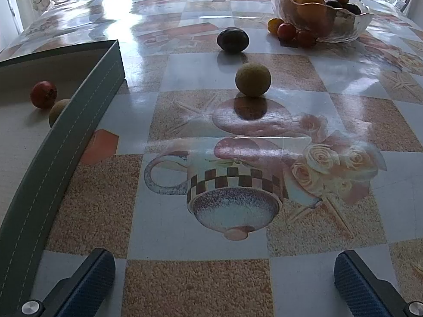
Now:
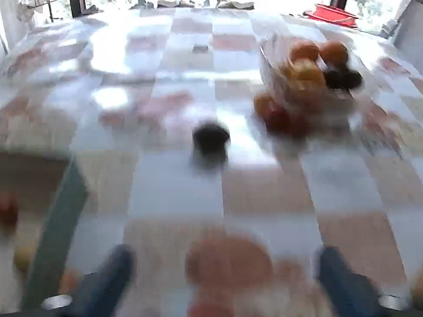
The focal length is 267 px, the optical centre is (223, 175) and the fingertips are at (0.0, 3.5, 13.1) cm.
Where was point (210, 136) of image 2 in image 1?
[233, 38]
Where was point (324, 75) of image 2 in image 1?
[326, 2]
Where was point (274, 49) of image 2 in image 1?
out of view
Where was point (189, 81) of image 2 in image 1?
[210, 17]
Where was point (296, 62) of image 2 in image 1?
out of view
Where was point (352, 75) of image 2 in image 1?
[352, 7]
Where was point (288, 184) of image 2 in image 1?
[302, 74]
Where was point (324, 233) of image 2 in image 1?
[337, 104]
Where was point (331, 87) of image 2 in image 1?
[332, 8]
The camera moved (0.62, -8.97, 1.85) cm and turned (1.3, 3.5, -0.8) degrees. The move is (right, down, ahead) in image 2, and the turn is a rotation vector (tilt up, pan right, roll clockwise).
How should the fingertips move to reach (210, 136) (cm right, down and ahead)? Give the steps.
Same point in image 1: (233, 38)
Lens distortion: too large to triangulate
Estimated depth ≈ 19.9 cm
Right of the camera = (x - centre x) × depth / focal length = (210 - 223) × 19.9 / 267 = -1.0 cm
Down from the camera = (y - centre y) × depth / focal length = (136 - 175) × 19.9 / 267 = -2.9 cm
Offset = (right, down, depth) - fingertips = (-1.0, -2.9, 19.9) - (0.0, 3.5, 13.1) = (-1.0, -6.4, 6.8) cm
Would the fingertips close on that exact spot? no
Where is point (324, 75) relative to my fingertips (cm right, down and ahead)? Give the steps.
Same point in image 1: (326, 2)
Lens distortion: too large to triangulate
Estimated depth ≈ 23.6 cm
Right of the camera ≈ 9.9 cm
Down from the camera ≈ -9.8 cm
Offset = (right, down, depth) - fingertips = (9.9, -9.8, 23.6) - (0.0, 3.5, 13.1) = (9.9, -13.3, 10.5) cm
Would the fingertips close on that exact spot? no
